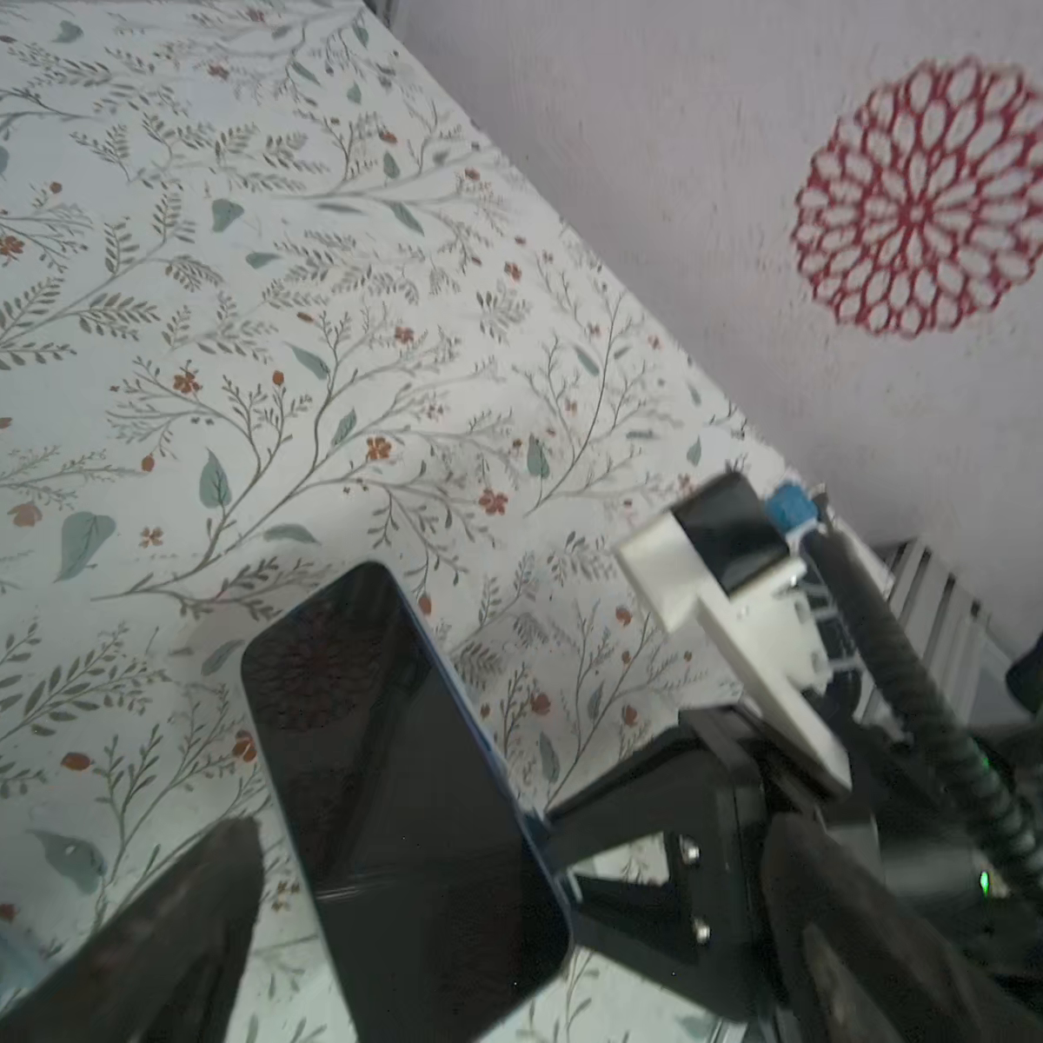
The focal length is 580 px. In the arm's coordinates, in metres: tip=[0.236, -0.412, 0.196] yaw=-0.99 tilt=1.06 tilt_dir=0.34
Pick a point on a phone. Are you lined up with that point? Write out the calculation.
Phone: pixel (438, 900)
Spot straight below the gripper: (365, 877)
Error right in the picture ≈ 0.023 m
Error up in the picture ≈ -0.005 m
Picture right, in the arm's axes = (cos(yaw), sin(yaw)) = (cos(-0.99), sin(-0.99)) = (0.549, -0.836)
Picture up, in the arm's axes = (-sin(yaw), cos(yaw)) = (0.836, 0.549)
Move = error right × picture right + error up × picture up = 0.023 × (0.549, -0.836) + (-0.005) × (0.836, 0.549) = (0.008, -0.022) m
New position = tip + move = (0.236, -0.412) + (0.008, -0.022) = (0.244, -0.434) m
Length of the move = √(0.008² + (-0.022)²) = 0.023 m
Lined up (within 0.02 m)? 0.023 ≥ 0.02, so no
